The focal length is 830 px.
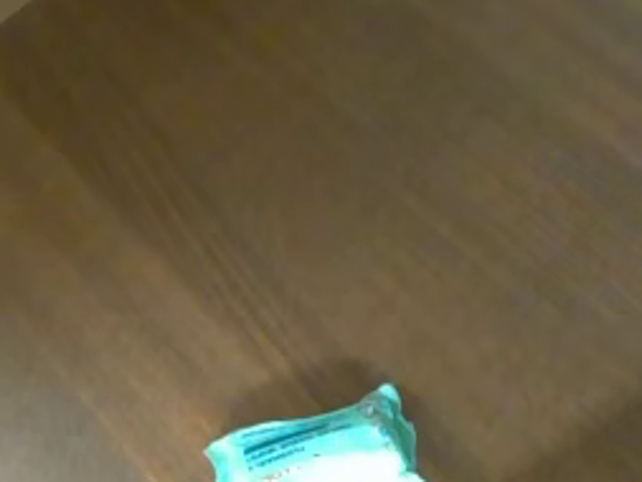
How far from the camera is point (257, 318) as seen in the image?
53.1cm

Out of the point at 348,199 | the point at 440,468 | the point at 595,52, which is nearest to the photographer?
the point at 440,468

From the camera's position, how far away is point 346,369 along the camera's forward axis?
0.518 metres

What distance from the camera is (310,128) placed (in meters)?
0.596

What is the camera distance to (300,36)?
633 millimetres

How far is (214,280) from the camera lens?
1.778 ft

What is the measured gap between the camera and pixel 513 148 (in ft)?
1.942

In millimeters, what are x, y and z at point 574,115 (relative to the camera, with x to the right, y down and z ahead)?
(172, -86, 604)

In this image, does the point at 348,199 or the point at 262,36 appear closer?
the point at 348,199

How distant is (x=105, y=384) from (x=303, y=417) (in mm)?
127

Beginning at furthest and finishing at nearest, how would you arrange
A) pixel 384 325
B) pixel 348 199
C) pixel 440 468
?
1. pixel 348 199
2. pixel 384 325
3. pixel 440 468

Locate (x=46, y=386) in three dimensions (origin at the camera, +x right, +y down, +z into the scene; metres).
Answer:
(-0.176, 0.093, 0.506)

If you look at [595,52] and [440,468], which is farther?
[595,52]

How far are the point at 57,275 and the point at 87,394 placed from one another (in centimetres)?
8.8

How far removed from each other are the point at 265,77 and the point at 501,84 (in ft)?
0.551

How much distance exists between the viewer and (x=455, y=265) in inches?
21.70

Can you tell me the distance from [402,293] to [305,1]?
25.0 cm

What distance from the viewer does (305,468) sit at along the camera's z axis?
0.447m

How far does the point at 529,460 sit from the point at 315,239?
190mm

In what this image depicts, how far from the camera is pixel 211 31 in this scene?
63.4 cm

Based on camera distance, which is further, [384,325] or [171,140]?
[171,140]

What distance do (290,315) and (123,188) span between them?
15.1 cm

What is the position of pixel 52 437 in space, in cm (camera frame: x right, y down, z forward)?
(-16.8, 12.3, 49.1)
